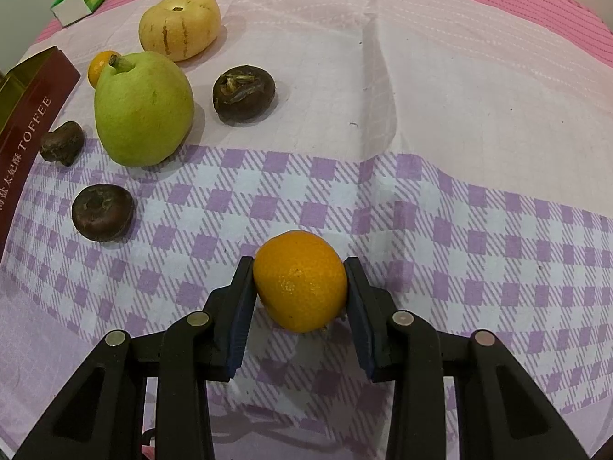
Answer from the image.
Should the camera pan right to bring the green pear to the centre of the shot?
no

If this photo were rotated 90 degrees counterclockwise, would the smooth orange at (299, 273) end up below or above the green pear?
above

